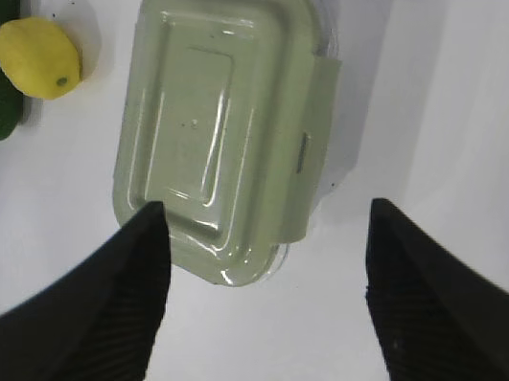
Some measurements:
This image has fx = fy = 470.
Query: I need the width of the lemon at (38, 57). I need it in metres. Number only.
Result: 0.048
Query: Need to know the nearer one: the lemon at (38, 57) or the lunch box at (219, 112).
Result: lunch box
